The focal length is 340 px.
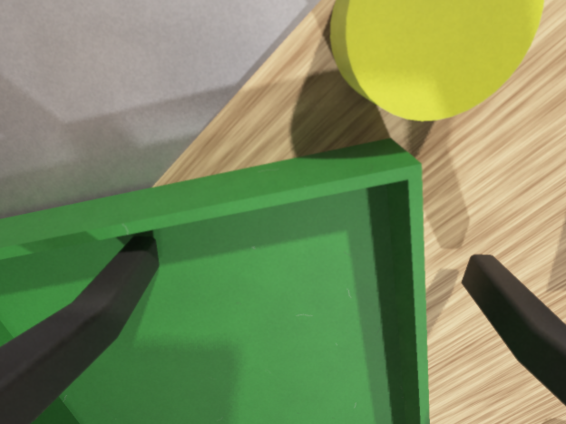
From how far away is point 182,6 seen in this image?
78 millimetres

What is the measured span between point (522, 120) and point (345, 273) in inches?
2.48

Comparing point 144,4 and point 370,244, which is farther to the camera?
point 370,244

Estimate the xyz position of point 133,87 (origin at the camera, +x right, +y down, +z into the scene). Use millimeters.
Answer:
(-37, -31, 86)

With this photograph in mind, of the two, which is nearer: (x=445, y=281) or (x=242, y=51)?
(x=242, y=51)

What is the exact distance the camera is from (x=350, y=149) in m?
0.089

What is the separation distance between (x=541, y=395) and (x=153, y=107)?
0.582 ft

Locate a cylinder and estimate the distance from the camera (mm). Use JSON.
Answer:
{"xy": [431, 48], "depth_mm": 63}

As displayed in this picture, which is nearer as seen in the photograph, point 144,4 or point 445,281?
point 144,4

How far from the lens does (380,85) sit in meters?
0.065

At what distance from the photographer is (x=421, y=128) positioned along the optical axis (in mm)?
90

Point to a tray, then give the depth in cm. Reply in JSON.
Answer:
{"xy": [241, 297], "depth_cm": 11.0}

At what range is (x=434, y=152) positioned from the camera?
0.304 ft

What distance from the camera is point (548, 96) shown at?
0.086 metres

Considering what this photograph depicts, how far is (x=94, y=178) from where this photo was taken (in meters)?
0.096

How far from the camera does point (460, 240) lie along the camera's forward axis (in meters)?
0.105

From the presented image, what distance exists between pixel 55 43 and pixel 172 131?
0.033 metres

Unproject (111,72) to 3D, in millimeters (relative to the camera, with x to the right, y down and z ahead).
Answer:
(-42, -34, 84)

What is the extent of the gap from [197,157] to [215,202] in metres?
0.022
